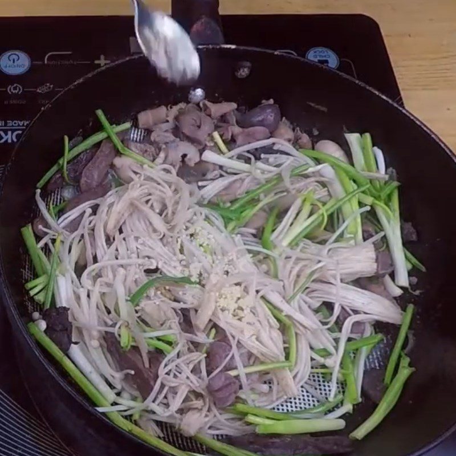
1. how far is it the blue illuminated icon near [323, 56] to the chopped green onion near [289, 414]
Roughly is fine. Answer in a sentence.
Measured in 3D, the distance from the blue illuminated icon near [323, 56] to the chopped green onion near [289, 414] is 28 cm.
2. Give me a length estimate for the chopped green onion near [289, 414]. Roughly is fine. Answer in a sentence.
The span of the chopped green onion near [289, 414] along its longest direction is 6 cm.
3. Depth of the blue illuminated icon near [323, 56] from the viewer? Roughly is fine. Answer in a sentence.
Looking through the camera, the blue illuminated icon near [323, 56] is about 76 cm away.
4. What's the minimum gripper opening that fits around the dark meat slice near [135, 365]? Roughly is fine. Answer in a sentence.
A gripper closing on the dark meat slice near [135, 365] needs an opening of about 2 cm.
